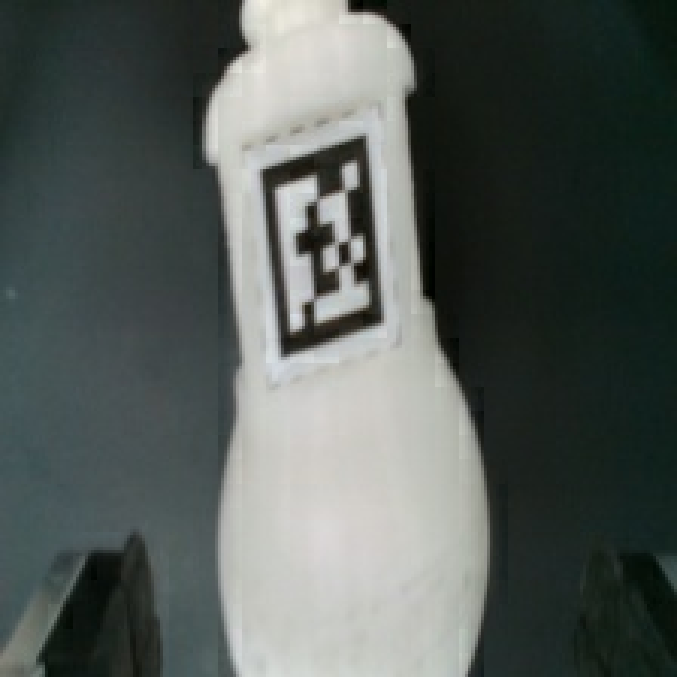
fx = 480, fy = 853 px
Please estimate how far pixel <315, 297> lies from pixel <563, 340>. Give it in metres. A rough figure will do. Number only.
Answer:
0.09
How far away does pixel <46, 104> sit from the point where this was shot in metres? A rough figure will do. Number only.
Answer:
0.12
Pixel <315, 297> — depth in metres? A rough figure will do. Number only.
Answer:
0.09
